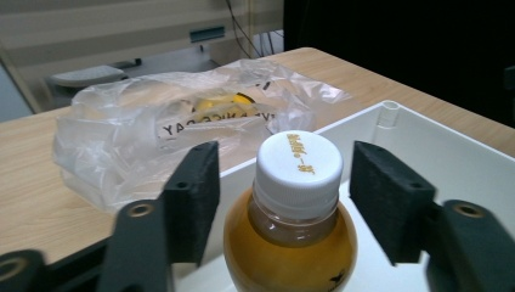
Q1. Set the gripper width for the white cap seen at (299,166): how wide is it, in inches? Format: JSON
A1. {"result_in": 0.9}

